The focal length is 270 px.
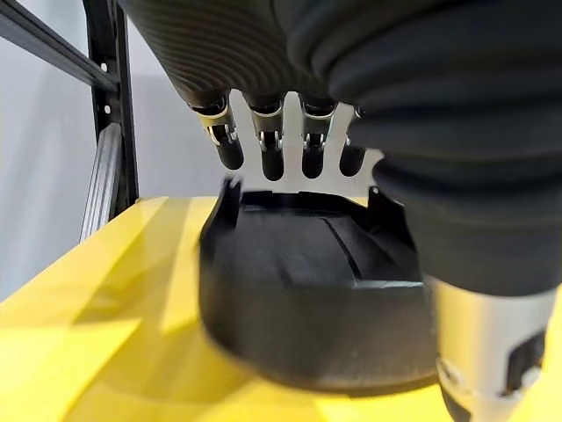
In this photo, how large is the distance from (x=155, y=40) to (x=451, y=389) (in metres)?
0.130

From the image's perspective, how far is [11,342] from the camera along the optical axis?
13.8cm

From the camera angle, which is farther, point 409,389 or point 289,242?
point 289,242

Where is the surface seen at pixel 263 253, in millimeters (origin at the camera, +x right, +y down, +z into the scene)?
(-19, 22, 222)

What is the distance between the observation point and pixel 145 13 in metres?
0.071

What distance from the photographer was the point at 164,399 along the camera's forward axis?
11.9 cm

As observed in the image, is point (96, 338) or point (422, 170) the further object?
point (96, 338)

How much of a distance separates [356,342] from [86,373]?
5.21 inches

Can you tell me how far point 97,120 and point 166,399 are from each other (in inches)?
20.37

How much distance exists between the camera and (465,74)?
4.6 cm

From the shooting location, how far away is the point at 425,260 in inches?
2.72

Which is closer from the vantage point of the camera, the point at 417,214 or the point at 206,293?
the point at 417,214

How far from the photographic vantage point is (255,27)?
0.231 feet

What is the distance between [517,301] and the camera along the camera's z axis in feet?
0.197

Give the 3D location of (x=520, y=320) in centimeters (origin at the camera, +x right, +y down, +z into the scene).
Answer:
(5.2, 2.1, 6.1)

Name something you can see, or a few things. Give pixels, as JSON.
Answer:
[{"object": "dark metal rack post", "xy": [113, 113]}]

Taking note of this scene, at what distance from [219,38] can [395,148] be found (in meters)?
0.057

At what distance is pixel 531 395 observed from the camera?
0.148m
